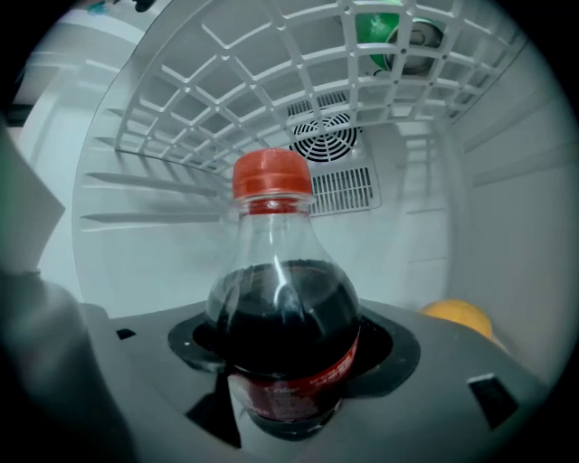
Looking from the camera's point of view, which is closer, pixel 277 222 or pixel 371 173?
pixel 277 222

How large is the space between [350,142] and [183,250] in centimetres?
24.2

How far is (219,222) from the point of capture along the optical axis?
8.06 inches

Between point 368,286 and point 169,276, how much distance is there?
0.792 feet

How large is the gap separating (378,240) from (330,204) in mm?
73

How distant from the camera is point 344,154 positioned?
0.143 meters

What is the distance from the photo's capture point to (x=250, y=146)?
0.191 m

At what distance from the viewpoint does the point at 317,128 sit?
14.3cm

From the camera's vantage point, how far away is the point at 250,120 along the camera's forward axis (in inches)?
4.05

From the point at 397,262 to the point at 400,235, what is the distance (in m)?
0.033

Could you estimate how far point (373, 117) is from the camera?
0.107 meters

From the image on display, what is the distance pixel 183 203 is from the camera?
5.88 inches

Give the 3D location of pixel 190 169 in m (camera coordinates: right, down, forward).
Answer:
(-0.138, -0.086, 0.157)

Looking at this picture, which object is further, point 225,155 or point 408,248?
point 225,155

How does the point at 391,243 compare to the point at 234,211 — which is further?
the point at 234,211

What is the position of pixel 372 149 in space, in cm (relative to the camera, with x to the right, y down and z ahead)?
(10.0, -9.8, 13.5)

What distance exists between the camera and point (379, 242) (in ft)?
0.475

